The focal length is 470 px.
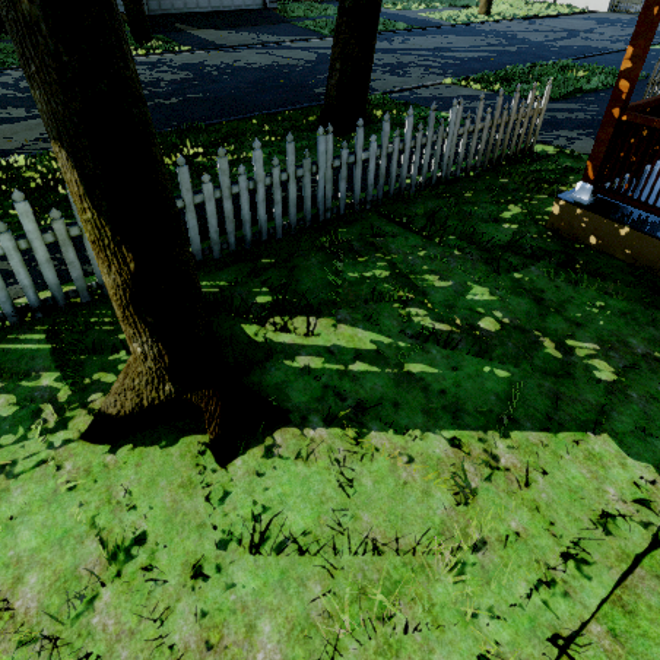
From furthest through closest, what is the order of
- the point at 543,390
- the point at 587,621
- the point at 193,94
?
the point at 193,94, the point at 543,390, the point at 587,621

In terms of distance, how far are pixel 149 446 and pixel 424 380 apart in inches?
74.2

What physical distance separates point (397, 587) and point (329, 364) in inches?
60.5

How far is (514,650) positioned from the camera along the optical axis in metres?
2.23

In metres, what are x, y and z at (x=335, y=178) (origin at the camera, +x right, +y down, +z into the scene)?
(0.07, -2.12, 6.29)

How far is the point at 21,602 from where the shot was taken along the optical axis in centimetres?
235

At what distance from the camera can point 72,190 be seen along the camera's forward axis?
6.90 ft

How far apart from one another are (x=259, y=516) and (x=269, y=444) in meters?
0.45

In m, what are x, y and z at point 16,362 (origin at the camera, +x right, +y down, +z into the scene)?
(-2.37, 0.23, 3.57)

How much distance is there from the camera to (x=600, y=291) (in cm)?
427

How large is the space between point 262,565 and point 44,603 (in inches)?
40.1

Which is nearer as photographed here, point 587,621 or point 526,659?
point 526,659

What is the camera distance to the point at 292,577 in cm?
245

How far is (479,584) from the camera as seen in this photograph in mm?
2429

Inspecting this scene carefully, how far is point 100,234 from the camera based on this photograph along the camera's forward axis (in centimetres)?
219

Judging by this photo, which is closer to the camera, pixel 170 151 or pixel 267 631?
pixel 267 631

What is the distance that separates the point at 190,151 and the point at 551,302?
5650mm

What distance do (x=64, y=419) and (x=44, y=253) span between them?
57.1 inches

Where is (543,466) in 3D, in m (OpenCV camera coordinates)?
(1.28, 0.80, 2.92)

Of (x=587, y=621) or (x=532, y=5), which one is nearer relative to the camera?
(x=587, y=621)

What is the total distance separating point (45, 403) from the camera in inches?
128

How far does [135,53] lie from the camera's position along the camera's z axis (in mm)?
12977

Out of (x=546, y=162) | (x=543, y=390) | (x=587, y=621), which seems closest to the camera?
(x=587, y=621)
